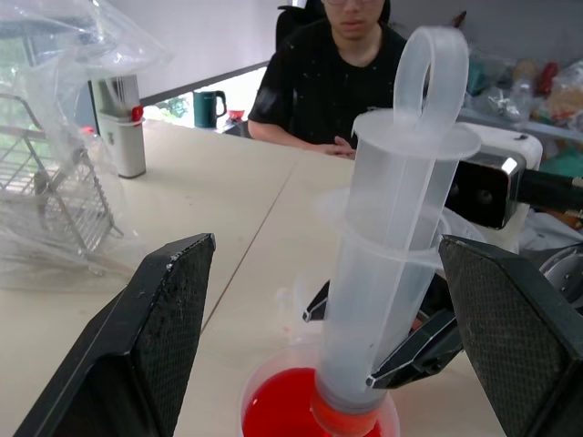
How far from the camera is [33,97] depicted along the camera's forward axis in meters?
0.310

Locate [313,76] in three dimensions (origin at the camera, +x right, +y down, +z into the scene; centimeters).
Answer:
(5.5, -37.7, 93.2)

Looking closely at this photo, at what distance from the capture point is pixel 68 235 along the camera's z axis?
34.4 centimetres

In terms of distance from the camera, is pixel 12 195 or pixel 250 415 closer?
pixel 250 415

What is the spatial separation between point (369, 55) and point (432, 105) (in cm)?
88.9

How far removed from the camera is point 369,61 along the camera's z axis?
2.956 feet

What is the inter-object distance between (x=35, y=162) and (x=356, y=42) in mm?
786

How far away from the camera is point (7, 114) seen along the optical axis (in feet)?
1.002

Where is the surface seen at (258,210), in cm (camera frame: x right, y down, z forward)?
(-5.3, -1.5, 55.1)

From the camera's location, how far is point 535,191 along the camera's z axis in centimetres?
16.1

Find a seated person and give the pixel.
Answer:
(336, 77)

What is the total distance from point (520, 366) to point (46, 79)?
387 millimetres

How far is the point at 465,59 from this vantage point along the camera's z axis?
0.316 feet

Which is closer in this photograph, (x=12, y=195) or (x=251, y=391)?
(x=251, y=391)

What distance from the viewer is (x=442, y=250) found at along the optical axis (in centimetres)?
9.9

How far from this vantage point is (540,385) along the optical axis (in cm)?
6.1

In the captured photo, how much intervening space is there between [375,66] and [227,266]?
2.315 feet

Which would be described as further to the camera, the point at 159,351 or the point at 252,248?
the point at 252,248
